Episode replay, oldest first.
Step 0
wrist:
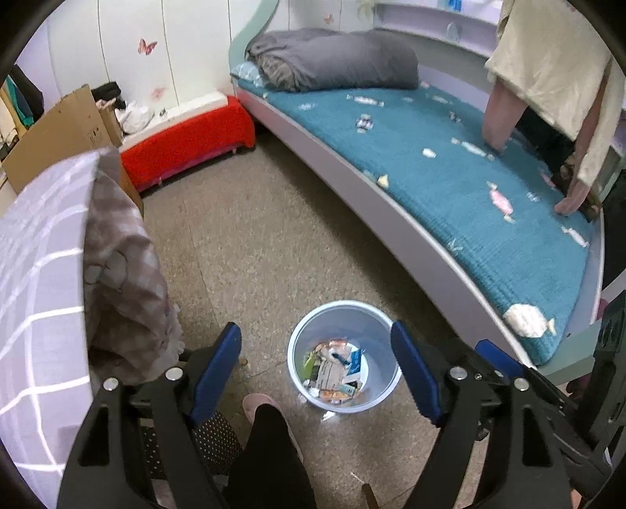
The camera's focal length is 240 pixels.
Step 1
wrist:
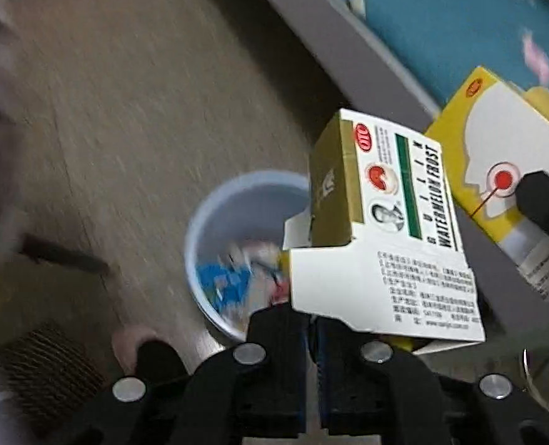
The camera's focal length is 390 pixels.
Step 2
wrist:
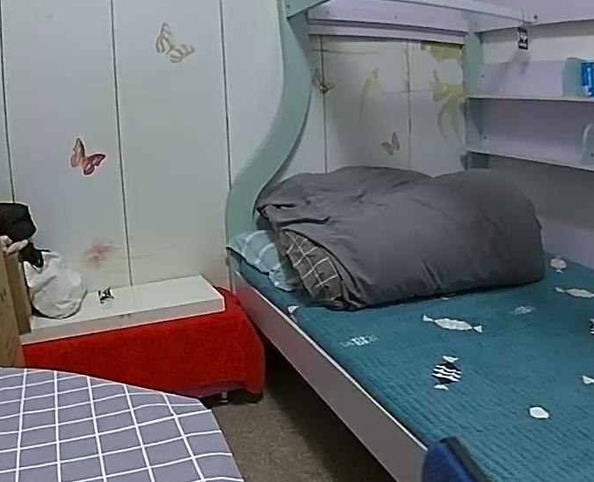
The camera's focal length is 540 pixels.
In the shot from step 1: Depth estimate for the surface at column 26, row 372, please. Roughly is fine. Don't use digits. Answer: twelve inches
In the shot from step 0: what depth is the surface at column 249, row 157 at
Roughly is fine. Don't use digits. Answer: fifty-three inches
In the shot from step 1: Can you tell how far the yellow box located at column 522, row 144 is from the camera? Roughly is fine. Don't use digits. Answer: five inches
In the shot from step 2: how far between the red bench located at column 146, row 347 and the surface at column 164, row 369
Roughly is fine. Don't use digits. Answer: four inches
